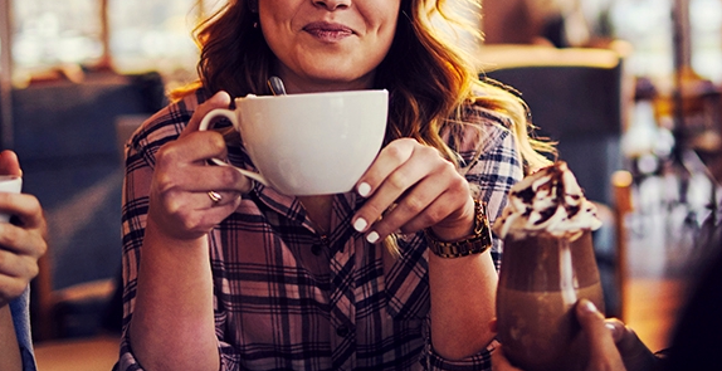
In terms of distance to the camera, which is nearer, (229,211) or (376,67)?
(229,211)

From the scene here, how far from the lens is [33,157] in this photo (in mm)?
3195

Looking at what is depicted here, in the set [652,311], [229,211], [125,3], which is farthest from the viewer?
[125,3]

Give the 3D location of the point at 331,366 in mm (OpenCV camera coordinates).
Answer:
(-38, 237, 1358)

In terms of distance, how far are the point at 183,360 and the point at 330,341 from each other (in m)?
0.29

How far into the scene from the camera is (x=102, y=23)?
10.5 meters

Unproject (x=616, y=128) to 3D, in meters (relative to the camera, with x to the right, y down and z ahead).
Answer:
(0.84, -0.18, 3.30)

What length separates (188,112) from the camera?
1.39 meters

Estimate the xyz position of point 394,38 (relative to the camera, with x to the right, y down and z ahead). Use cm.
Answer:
(5, -21, 143)

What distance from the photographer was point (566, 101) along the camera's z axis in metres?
3.24

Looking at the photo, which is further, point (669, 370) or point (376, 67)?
point (376, 67)

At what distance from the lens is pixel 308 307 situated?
1346 millimetres

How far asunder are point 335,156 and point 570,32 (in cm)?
784

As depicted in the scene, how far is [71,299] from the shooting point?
297 cm

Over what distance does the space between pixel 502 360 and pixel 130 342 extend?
52cm

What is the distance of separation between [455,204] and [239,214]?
1.57 ft

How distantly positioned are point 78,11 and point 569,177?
34.0 feet

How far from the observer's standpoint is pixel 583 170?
330 centimetres

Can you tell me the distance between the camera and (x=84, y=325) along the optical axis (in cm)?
298

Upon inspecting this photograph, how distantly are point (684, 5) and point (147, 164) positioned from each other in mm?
6402

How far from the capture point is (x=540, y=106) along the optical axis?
320 centimetres

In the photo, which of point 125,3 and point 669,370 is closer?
point 669,370

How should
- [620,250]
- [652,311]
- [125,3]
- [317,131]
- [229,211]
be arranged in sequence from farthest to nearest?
[125,3], [652,311], [620,250], [229,211], [317,131]
